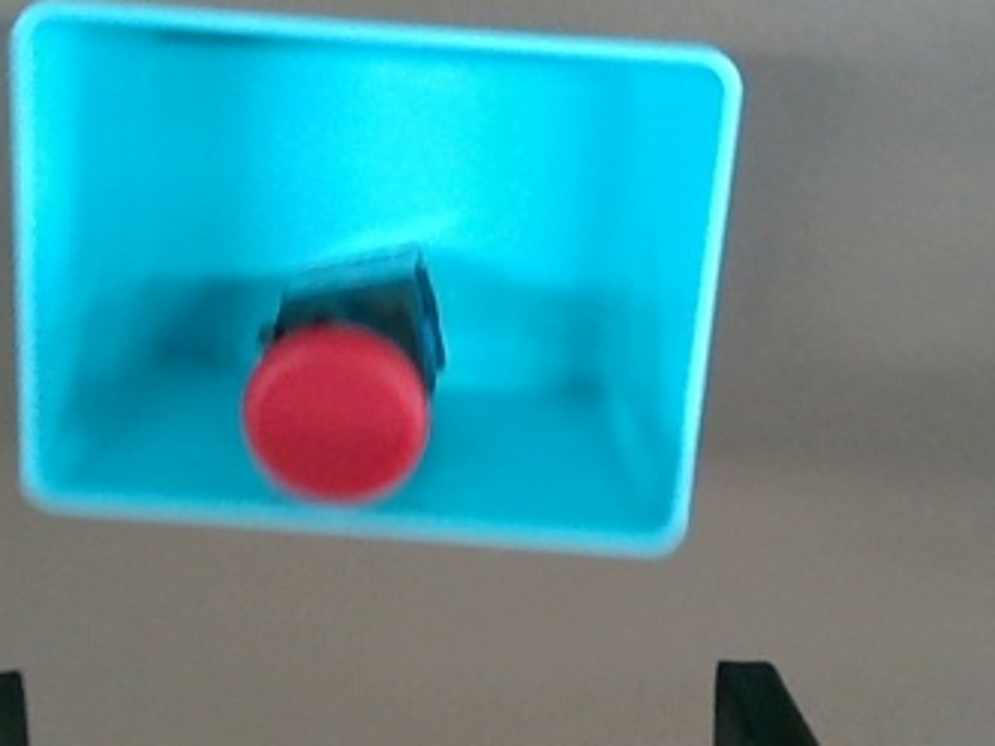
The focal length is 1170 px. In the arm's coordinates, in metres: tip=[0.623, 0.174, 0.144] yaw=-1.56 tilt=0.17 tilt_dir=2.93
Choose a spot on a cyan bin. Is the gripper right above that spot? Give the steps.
Cyan bin: pixel (668, 275)
Spot straight below the gripper: (413, 472)
Offset right in the image ≈ 0.055 m
Offset up in the image ≈ 0.031 m
Image right, in the arm's axes = (cos(yaw), sin(yaw)) = (cos(-1.56), sin(-1.56)) = (0.011, -1.000)
Image up, in the arm's axes = (-sin(yaw), cos(yaw)) = (1.000, 0.011)
Move = offset right × image right + offset up × image up = 0.055 × (0.011, -1.000) + 0.031 × (1.000, 0.011) = (0.032, -0.055) m
New position = tip + move = (0.623, 0.174) + (0.032, -0.055) = (0.655, 0.119) m
Distance to move = √(0.032² + (-0.055)²) = 0.064 m
Lined up (within 0.02 m)? 0.064 ≥ 0.02, so no
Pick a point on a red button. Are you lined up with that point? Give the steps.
Red button: pixel (335, 413)
Spot straight below the gripper: (413, 472)
Offset right in the image ≈ -0.016 m
Offset up in the image ≈ 0.013 m
Image right, in the arm's axes = (cos(yaw), sin(yaw)) = (cos(-1.56), sin(-1.56)) = (0.011, -1.000)
Image up, in the arm's axes = (-sin(yaw), cos(yaw)) = (1.000, 0.011)
Move = offset right × image right + offset up × image up = -0.016 × (0.011, -1.000) + 0.013 × (1.000, 0.011) = (0.013, 0.016) m
New position = tip + move = (0.623, 0.174) + (0.013, 0.016) = (0.636, 0.190) m
Distance to move = √(0.013² + 0.016²) = 0.021 m
Lined up (within 0.02 m)? 0.021 ≥ 0.02, so no
